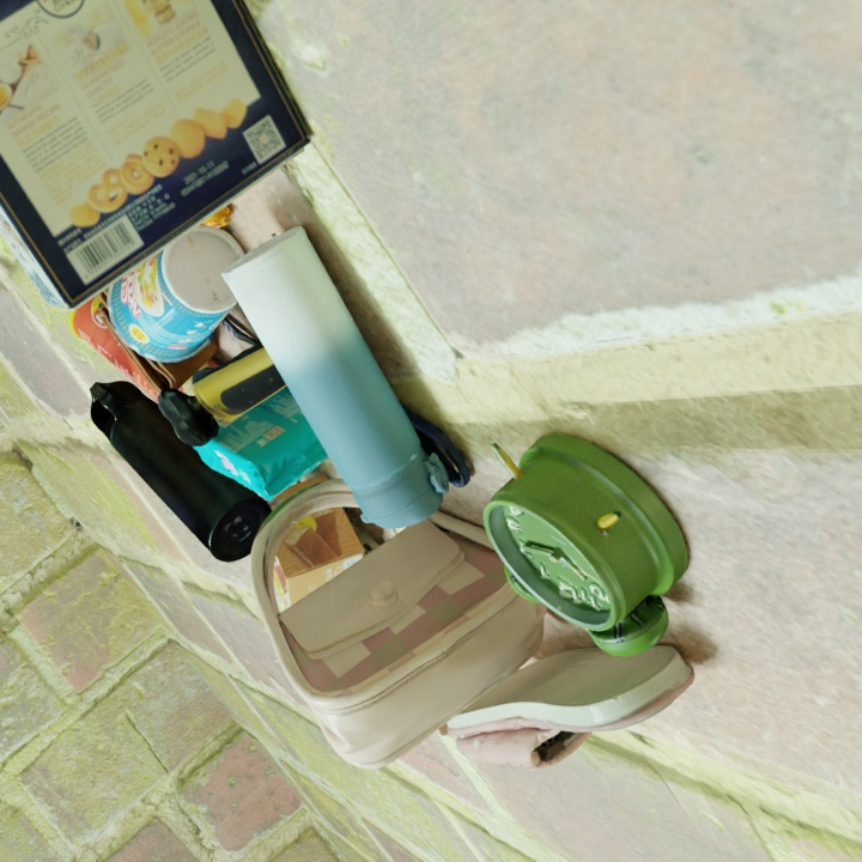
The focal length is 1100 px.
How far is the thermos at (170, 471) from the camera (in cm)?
104.7
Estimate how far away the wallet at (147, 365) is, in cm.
97.5
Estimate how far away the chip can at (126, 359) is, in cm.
109.6
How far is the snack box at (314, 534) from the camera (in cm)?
104.3
